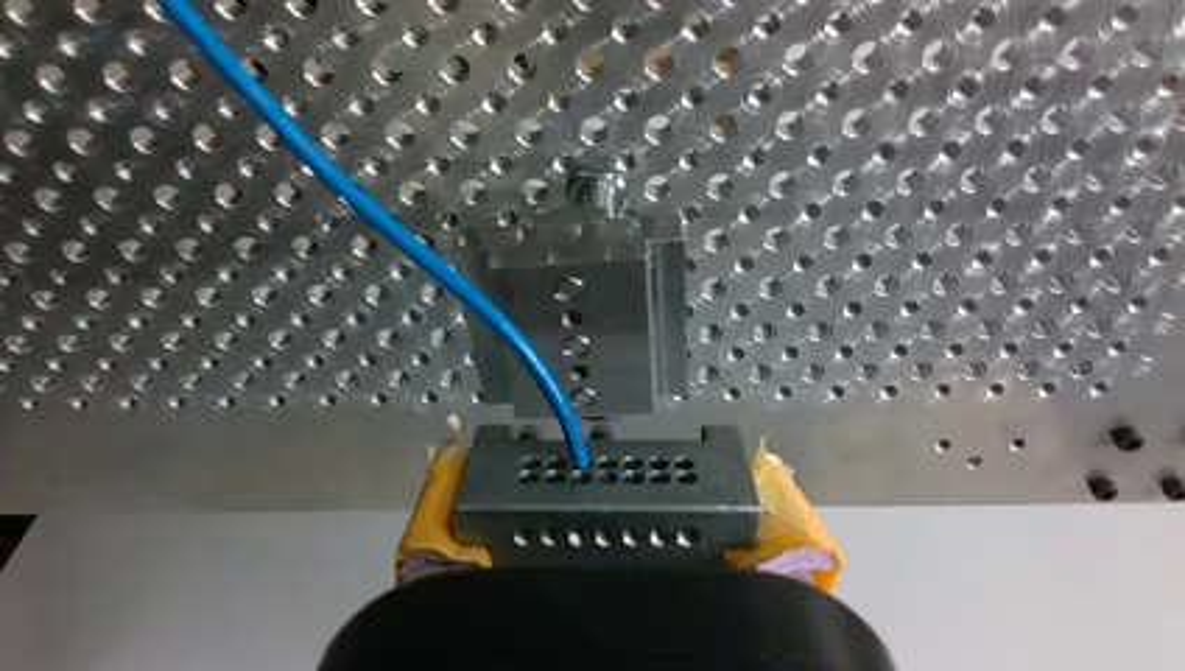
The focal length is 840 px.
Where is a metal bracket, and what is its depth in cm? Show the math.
Location: (663, 507)
Endpoints: (459, 494), (755, 494)
Span in the image = 755 - 459 = 296 px
Actual span ≈ 4.3 cm
Distance = focal length × actual span / span in the image = 840 × 4.3 / 296 = 12.2 cm
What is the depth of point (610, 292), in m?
0.159
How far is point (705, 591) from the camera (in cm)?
8.7
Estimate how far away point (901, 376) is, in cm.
32.4
